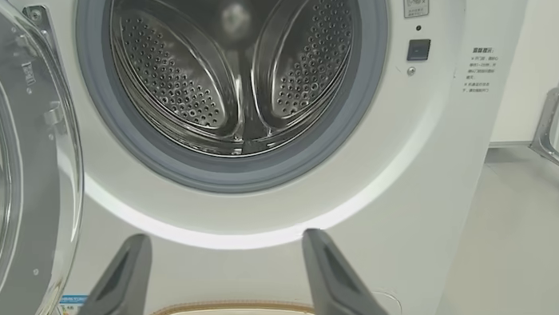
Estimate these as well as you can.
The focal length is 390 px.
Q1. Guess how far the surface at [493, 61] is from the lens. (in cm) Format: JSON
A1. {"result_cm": 46.8}

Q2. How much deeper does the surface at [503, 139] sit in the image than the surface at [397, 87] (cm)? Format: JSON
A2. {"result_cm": 81.4}

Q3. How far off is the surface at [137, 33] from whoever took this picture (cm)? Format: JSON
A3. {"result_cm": 44.2}

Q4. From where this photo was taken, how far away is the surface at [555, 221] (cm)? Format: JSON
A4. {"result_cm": 103.3}

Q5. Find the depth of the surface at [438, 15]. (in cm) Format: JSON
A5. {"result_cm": 45.4}

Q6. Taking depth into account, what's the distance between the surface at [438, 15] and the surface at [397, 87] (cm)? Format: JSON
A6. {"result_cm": 8.3}

